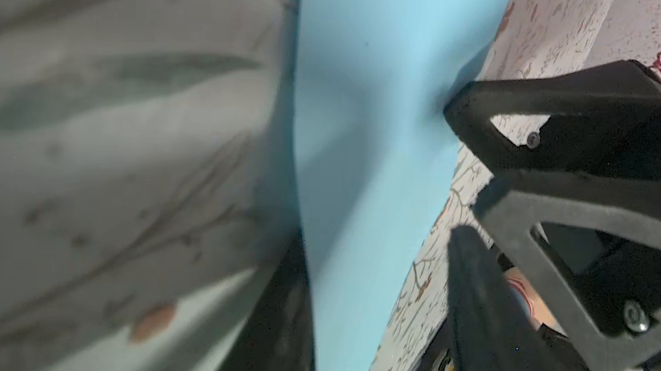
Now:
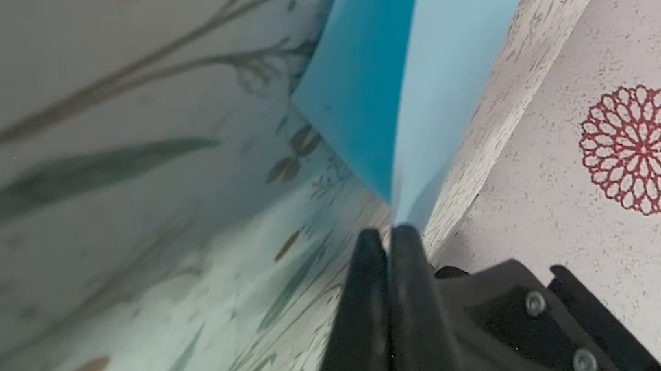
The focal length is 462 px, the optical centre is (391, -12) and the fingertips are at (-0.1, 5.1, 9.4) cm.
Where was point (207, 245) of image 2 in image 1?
[261, 188]
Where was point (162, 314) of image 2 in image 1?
[225, 261]
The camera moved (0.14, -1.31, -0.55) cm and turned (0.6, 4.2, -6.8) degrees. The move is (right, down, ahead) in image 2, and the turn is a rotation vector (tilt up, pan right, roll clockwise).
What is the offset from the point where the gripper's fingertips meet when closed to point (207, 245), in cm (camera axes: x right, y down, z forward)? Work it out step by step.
Match in image 1: (261, 188)
Lens distortion: small
With the camera's turn undone = (261, 188) rotated by (-0.6, -4.2, 6.8) degrees = (199, 180)
Shift in y = 180 - 245 = -65 px
Pixels from centre = 180 - (-12) = 192 px
Depth = (focal length · move down - pixels from centre · move ahead) / shift = (462 · (-1.31) - 192 · (-0.55)) / (-65) = (-605.22 - (-105.6)) / (-65) = -499.62 / (-65) = 7.7 cm
Right of the camera ≈ -3.1 cm
Down from the camera ≈ 4.0 cm
From the fingertips = (right, down, depth) - fingertips = (-3.1, 4.0, 7.7) - (-0.1, 5.1, 9.4) = (-3.0, -1.1, -1.7) cm
If I closed now, would that point be between the fingertips? maybe
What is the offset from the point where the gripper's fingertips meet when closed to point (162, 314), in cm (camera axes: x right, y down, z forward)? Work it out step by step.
Match in image 1: (225, 261)
Lens distortion: small
With the camera's turn undone = (225, 261) rotated by (-0.6, -4.2, 6.8) degrees = (151, 252)
Shift in y = 252 - 314 = -62 px
Pixels from centre = 252 - (-12) = 264 px
Depth = (focal length · move down - pixels from centre · move ahead) / shift = (462 · (-1.31) - 264 · (-0.55)) / (-62) = (-605.22 - (-145.2)) / (-62) = -460.02 / (-62) = 7.4 cm
Right of the camera ≈ -3.7 cm
Down from the camera ≈ 4.9 cm
From the fingertips = (right, down, depth) - fingertips = (-3.7, 4.9, 7.4) - (-0.1, 5.1, 9.4) = (-3.6, -0.2, -2.0) cm
If I closed now, would that point be between the fingertips? maybe
